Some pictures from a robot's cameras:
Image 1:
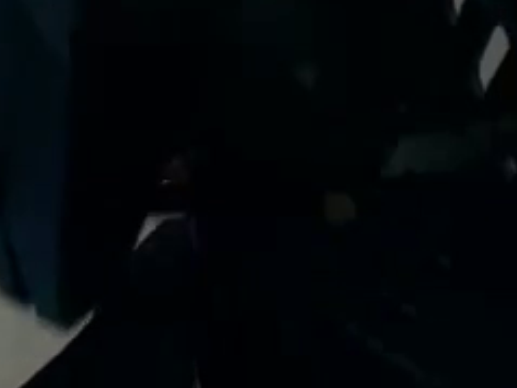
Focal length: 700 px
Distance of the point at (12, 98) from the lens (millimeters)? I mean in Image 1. 62 mm
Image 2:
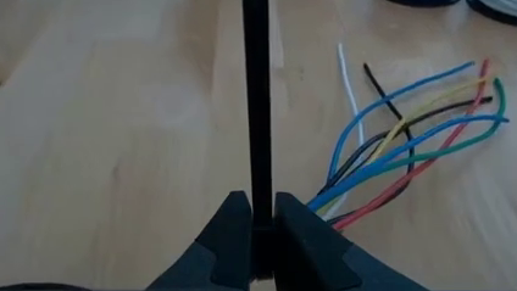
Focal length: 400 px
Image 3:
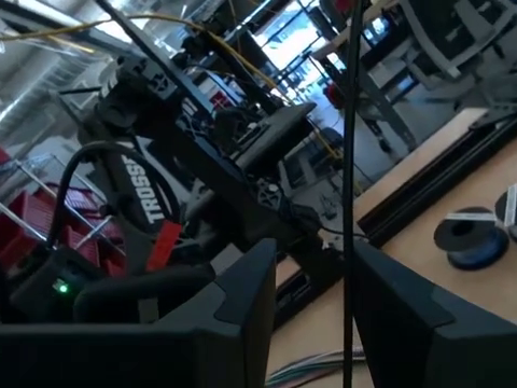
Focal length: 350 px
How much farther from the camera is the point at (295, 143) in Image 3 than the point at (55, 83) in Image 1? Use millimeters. 856 mm
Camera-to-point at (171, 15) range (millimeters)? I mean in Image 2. 339 mm
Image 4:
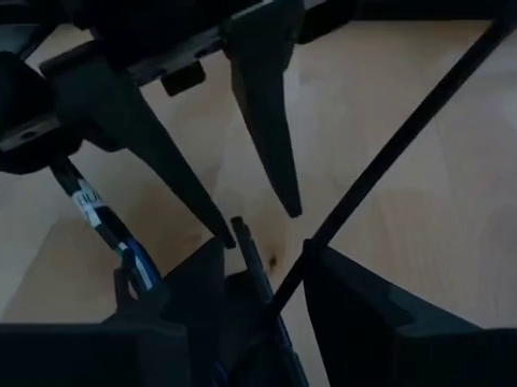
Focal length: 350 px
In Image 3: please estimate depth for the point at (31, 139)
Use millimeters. 3934 mm
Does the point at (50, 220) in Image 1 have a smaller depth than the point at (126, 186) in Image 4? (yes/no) Yes
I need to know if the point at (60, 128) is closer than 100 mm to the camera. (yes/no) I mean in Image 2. No
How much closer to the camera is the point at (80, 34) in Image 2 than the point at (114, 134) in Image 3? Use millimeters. 90 mm
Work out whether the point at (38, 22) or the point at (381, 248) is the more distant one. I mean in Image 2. The point at (38, 22)
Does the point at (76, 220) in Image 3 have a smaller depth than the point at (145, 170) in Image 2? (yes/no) No
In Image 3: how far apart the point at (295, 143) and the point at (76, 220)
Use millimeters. 1896 mm
